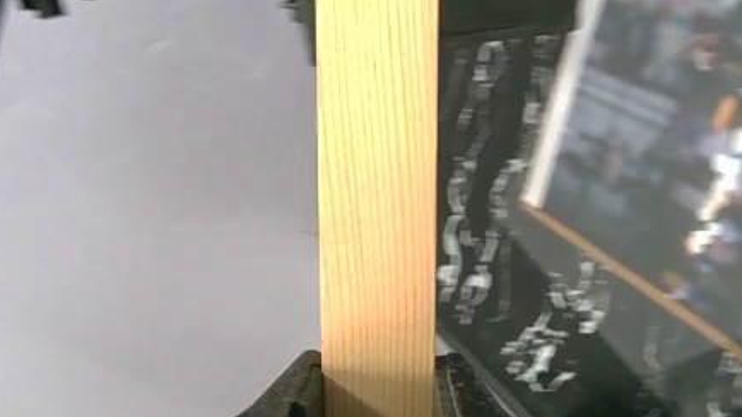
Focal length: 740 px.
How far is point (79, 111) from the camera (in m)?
0.563
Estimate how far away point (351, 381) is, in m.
0.126
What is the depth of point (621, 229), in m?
0.458
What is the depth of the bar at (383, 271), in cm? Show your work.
True size ~ 1.9 cm
Edge pixels: (320, 271), (434, 271)
Size in pixels = 434 - 320 = 114 px
Distance from the camera = focal length * true size / size in pixels = 740 * 1.9 / 114 = 12.3 cm
